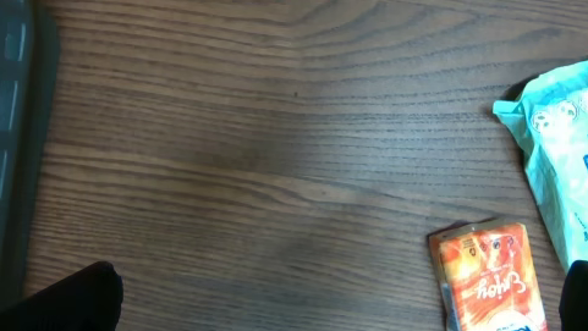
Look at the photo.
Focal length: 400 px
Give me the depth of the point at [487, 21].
9.6in
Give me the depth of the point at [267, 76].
10.0in
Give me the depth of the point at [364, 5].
9.8in
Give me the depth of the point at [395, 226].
9.9in
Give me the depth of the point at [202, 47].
10.2in
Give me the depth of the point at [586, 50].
9.4in
